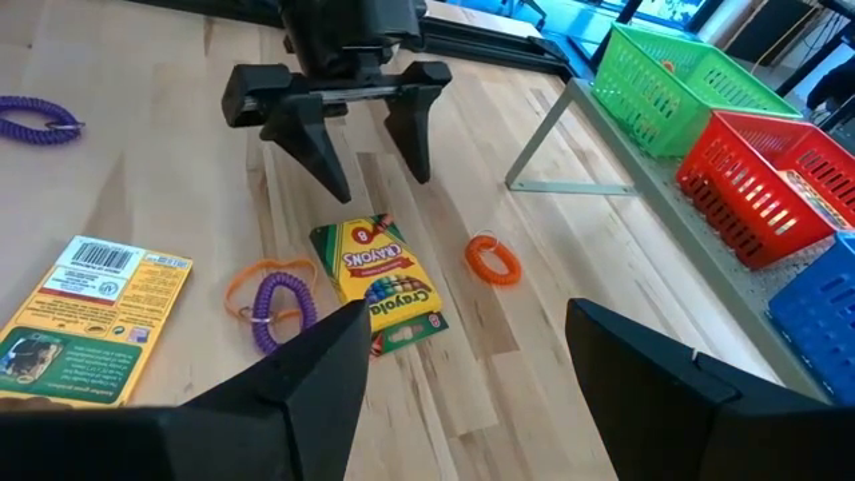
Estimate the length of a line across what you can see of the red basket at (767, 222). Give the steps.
Real size ≈ 10.2 cm
Edges: (714, 111), (822, 238)
Apparent size = √((822 - 714)² + (238 - 111)²) = 167 px
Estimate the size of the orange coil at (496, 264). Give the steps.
Real size ≈ 5.6 cm
Edges: (471, 240), (515, 283)
Apparent size = √((515 - 471)² + (283 - 240)²) = 62 px
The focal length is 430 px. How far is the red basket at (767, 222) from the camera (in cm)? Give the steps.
Distance = focal length × real size / apparent size = 430 × 10.2 / 167 = 26.3 cm
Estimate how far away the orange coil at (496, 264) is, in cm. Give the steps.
Distance = focal length × real size / apparent size = 430 × 5.6 / 62 = 38.8 cm
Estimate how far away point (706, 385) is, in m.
0.063
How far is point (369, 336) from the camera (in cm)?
10.1
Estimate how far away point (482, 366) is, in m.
0.330
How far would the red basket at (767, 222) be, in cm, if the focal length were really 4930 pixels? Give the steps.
Distance = focal length × real size / apparent size = 4930 × 10.2 / 167 = 301.1 cm
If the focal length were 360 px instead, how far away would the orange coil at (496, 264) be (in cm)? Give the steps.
Distance = focal length × real size / apparent size = 360 × 5.6 / 62 = 32.5 cm
